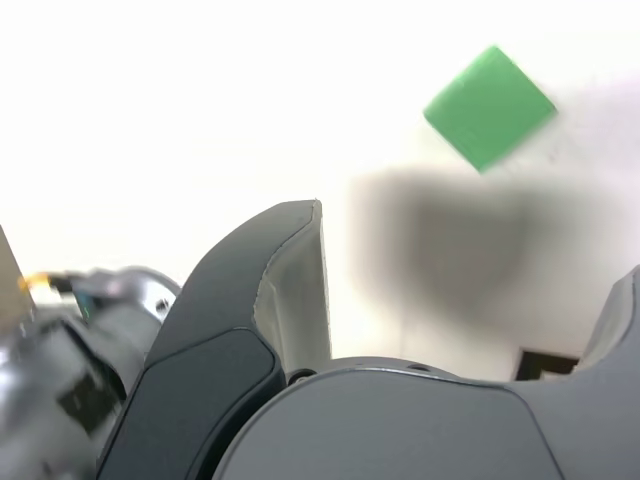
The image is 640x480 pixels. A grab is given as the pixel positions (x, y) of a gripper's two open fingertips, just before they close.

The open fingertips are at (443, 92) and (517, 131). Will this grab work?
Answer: No

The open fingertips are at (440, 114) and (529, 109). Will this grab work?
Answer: No

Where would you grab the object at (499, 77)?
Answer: [[440, 58], [527, 156]]

